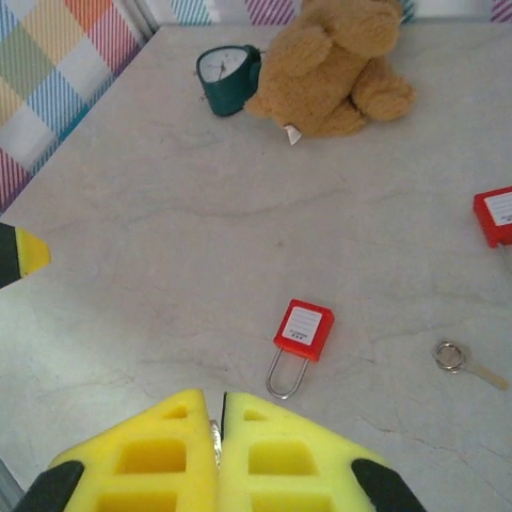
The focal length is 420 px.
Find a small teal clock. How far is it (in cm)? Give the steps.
Location: (228, 76)
Opposite edges: (228, 45), (228, 116)
Size in pixels = 116 - 45 = 71 px
True size ≈ 10.0 cm
Depth = focal length · true size / size in pixels = 420 · 10.0 / 71 = 59.2 cm
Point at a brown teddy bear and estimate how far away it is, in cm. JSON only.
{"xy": [333, 63], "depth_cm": 43.1}
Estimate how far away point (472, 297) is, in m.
0.34
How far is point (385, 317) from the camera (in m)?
0.36
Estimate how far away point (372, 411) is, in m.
0.33
